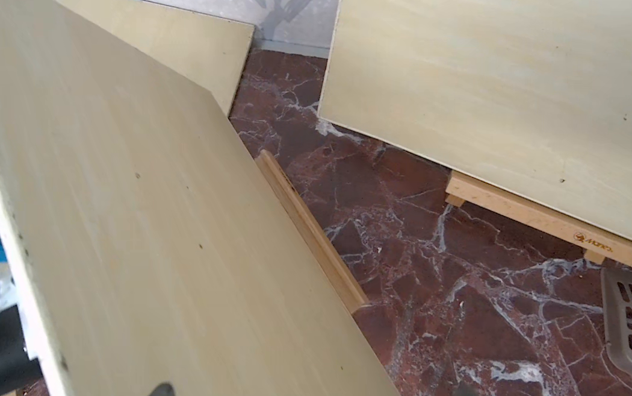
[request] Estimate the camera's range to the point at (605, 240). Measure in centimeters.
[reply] 41.2 centimeters
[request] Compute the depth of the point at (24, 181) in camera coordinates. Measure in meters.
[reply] 0.163 meters
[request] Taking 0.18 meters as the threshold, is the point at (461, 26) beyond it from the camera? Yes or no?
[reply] yes
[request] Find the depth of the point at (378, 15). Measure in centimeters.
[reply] 38.8 centimeters
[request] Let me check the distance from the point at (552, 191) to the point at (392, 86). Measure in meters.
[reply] 0.191 meters
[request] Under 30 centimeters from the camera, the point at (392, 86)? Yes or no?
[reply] no
